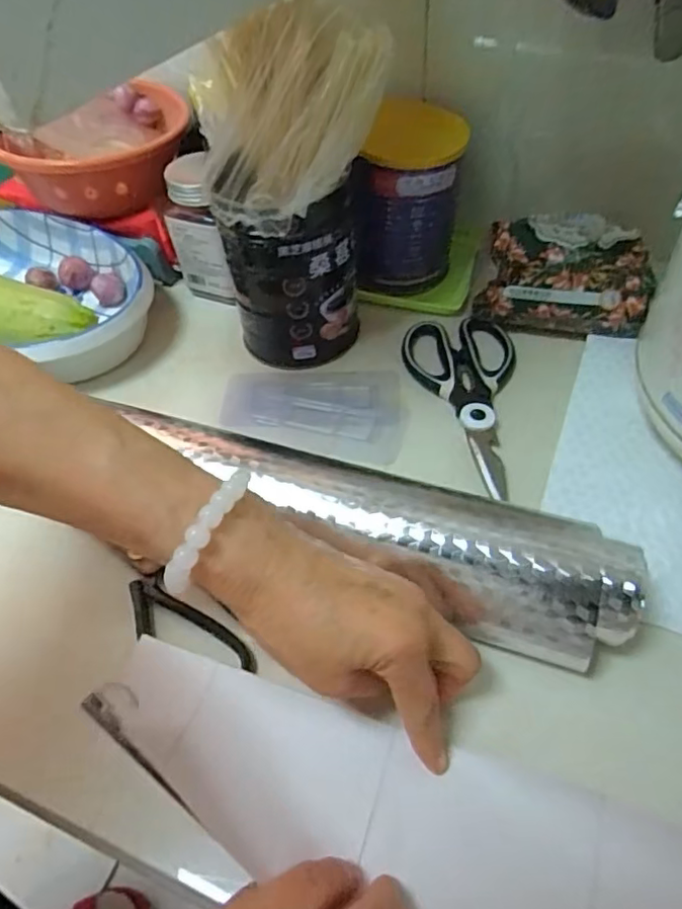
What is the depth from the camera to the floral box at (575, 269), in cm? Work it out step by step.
Edges: (474, 298), (653, 298)
Real size across the line of sight ~ 14.3 cm
Size in the image = 653 - 474 = 179 px
Focal length ~ 600 px
Depth = focal length * real size / size in the image = 600 * 14.3 / 179 = 47.9 cm
